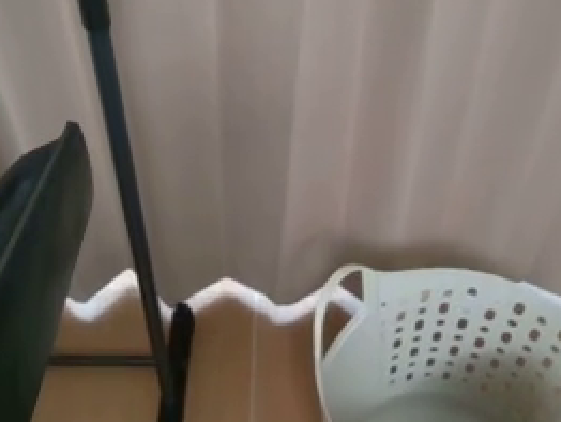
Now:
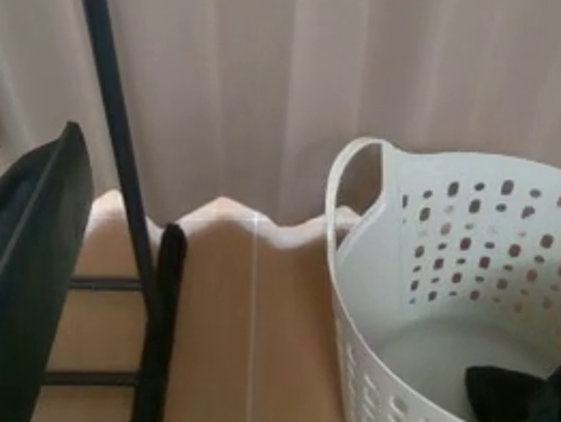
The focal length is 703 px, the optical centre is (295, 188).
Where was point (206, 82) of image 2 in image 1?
[212, 187]
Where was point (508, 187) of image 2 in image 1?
[472, 293]
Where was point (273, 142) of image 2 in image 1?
[270, 238]
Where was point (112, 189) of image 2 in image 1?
[126, 268]
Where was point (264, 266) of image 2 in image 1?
[263, 341]
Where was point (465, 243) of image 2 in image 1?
[437, 335]
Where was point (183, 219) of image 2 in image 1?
[191, 298]
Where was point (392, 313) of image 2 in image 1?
[372, 392]
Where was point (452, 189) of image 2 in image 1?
[424, 295]
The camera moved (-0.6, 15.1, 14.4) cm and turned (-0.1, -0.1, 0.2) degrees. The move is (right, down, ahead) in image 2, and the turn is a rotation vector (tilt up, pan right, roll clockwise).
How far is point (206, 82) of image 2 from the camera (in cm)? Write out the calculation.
Match in image 1: (212, 187)
Lens distortion: small
Corrected for the turn = (212, 187) rotated by (0.1, 0.1, -0.2) degrees = (213, 186)
Shift in y = 186 - 82 = 104 px
Pixels from centre = 186 - 188 = -2 px
Depth = (focal length * move down - pixels from centre * move ahead) / shift = (703 * 15.1 - (-2) * 14.4) / 104 = (10615.3 - (-28.8)) / 104 = 10644.1 / 104 = 102.3 cm
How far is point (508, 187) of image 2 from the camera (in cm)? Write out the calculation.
Match in image 1: (472, 293)
Lens distortion: small
Corrected for the turn = (472, 293) rotated by (0.1, 0.1, -0.2) degrees = (474, 291)
Shift in y = 291 - 187 = 104 px
Pixels from centre = 291 - 188 = 103 px
Depth = (focal length * move down - pixels from centre * move ahead) / shift = (703 * 15.1 - 103 * 14.4) / 104 = (10615.3 - 1483.2) / 104 = 9132.1 / 104 = 87.8 cm
